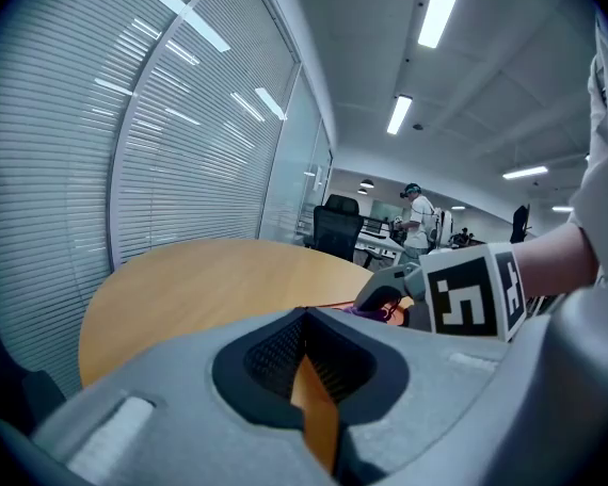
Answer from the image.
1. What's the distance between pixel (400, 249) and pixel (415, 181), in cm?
Close to 305.7 cm.
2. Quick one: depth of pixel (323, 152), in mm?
It's 2848 mm away.
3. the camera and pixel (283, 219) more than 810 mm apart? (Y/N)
Y
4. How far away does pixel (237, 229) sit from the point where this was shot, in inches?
It's roughly 44.3 in from the lens.
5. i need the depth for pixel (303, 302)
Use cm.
I'd estimate 44.2 cm.
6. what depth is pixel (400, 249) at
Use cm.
The depth is 178.4 cm.
